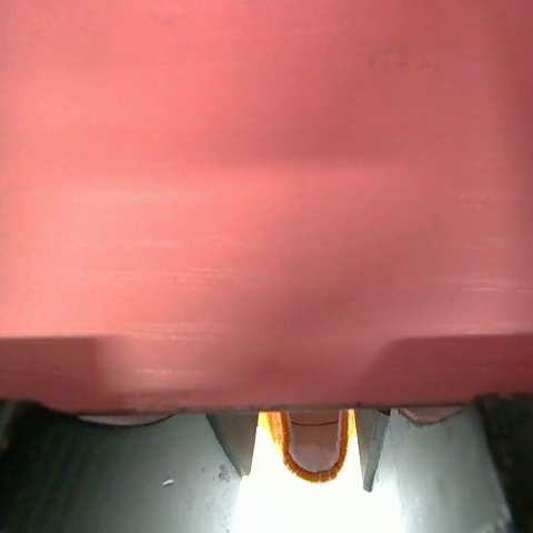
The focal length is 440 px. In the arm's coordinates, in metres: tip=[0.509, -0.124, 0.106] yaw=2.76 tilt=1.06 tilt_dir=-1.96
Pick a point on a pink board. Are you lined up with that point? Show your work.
Pink board: at (320, 189)
Where the gripper would land if lowered straight down: (305, 320)
Gap right in the picture: about 0.005 m
Gap up in the picture: about 0.012 m
Picture right, in the arm's axes = (cos(yaw), sin(yaw)) = (cos(2.76), sin(2.76)) = (-0.928, 0.372)
Picture up, in the arm's axes = (-sin(yaw), cos(yaw)) = (-0.372, -0.928)
Move = gap right * picture right + gap up * picture up = 0.005 * (-0.928, 0.372) + 0.012 * (-0.372, -0.928) = (-0.009, -0.009) m
Goal = tip + move = (0.509, -0.124) + (-0.009, -0.009) = (0.500, -0.133) m
Length of the move = sqrt((-0.009)^2 + (-0.009)^2) = 0.013 m
Lined up (within 0.02 m)? 0.013 < 0.02, so yes
